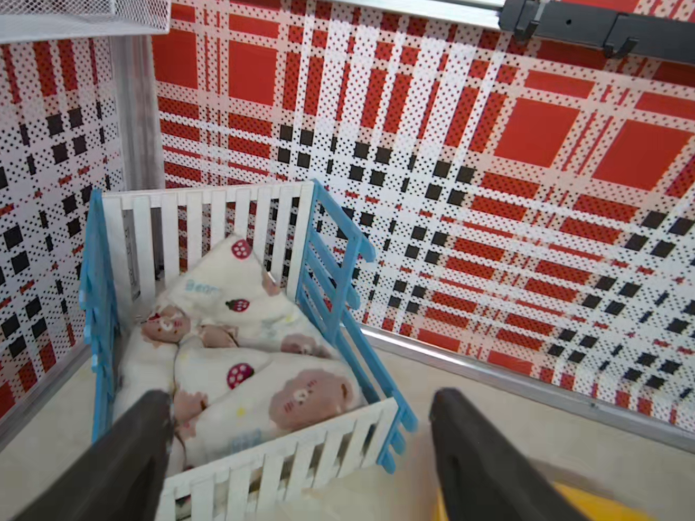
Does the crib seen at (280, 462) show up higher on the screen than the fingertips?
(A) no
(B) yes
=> (A)
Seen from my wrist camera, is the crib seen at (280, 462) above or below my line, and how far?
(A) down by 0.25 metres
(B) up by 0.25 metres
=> (A)
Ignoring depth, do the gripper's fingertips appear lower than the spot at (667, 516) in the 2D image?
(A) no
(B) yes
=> (A)
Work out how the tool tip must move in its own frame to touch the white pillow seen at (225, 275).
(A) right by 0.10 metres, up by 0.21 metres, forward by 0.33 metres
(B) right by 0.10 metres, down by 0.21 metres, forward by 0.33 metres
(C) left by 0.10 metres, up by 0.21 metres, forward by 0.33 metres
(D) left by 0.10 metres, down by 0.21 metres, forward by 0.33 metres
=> (D)
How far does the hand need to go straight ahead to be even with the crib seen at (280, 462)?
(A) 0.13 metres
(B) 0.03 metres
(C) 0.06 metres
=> (A)
